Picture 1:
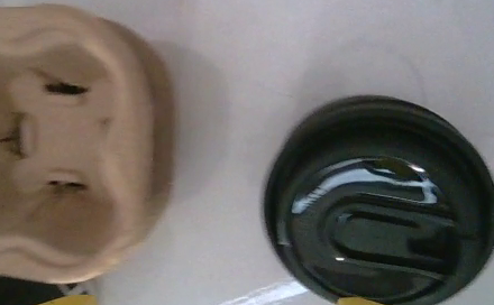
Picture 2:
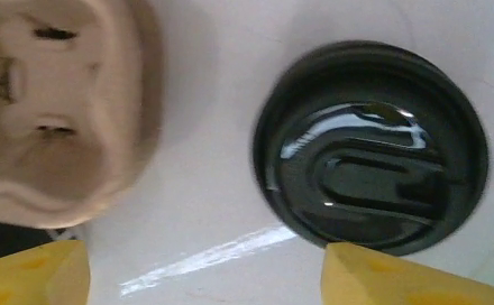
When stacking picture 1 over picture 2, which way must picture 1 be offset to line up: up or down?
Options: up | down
up
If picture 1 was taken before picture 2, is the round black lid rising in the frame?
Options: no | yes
yes
